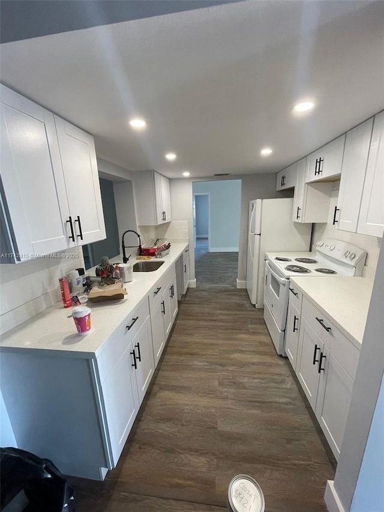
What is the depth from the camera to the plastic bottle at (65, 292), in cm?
138.5
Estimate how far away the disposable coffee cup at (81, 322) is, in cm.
104.2
